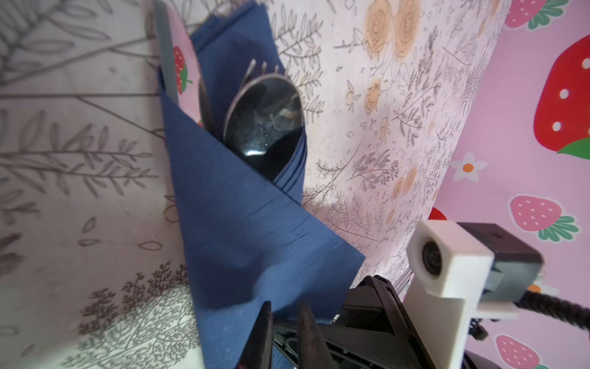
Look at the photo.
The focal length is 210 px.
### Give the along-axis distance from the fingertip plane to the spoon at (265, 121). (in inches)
The spoon at (265, 121): 1.0 inches.

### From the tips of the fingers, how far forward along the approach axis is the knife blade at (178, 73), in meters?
Estimated 0.012 meters.

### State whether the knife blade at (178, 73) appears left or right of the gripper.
I'd say left.

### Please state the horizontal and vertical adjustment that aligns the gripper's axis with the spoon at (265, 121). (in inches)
Move 0.3 inches left and 2.9 inches up.

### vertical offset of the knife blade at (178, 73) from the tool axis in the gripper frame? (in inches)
The gripper should go 3.6 inches up.

